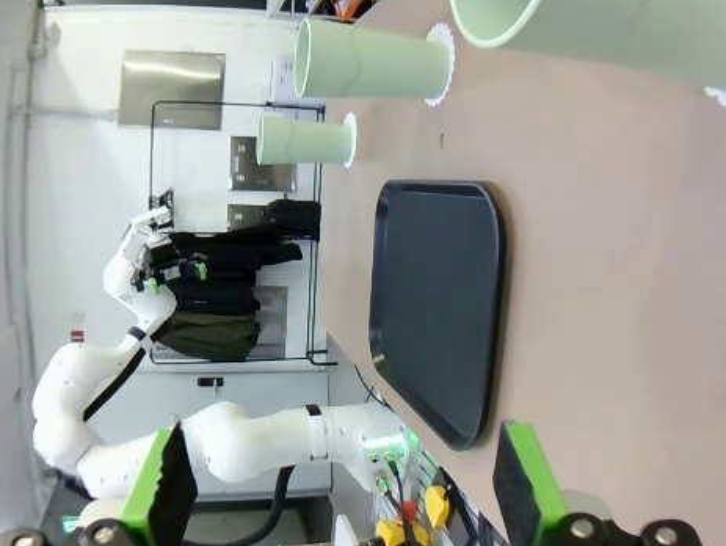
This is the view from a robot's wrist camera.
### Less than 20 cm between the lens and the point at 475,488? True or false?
False

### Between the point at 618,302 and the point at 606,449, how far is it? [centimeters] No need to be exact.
About 10 cm

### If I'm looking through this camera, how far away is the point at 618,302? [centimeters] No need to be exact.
About 35 cm

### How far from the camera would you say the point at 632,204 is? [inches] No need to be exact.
About 13 in

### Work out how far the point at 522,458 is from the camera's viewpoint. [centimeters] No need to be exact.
About 12 cm

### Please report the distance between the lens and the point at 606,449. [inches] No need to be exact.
About 14 in

